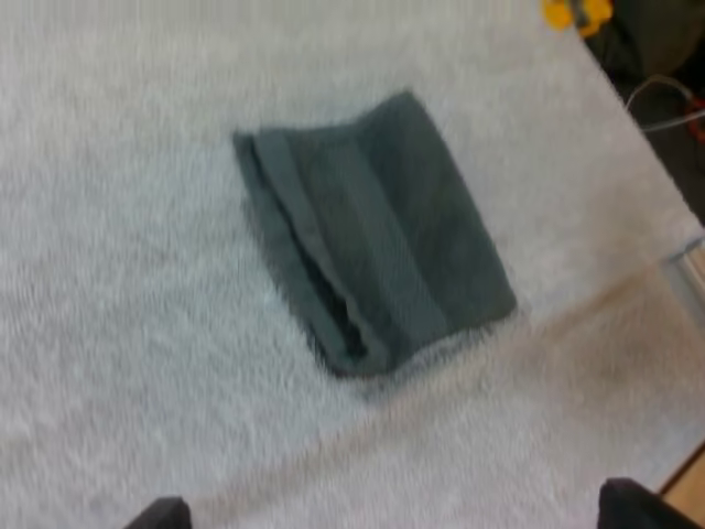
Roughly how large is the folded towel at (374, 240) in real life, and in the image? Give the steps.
Real size: about 14.3 cm
Opposite edges: (321, 128), (424, 345)
Size in pixels = sqrt((424 - 321)^2 + (345 - 128)^2) = 240 px
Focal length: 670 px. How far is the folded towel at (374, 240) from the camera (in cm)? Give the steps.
Depth = focal length * real size / size in pixels = 670 * 14.3 / 240 = 39.9 cm
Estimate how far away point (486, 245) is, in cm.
42.8
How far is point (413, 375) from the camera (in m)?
0.383
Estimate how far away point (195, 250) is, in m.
0.338
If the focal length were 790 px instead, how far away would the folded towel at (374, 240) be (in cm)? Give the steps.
Depth = focal length * real size / size in pixels = 790 * 14.3 / 240 = 47.1 cm
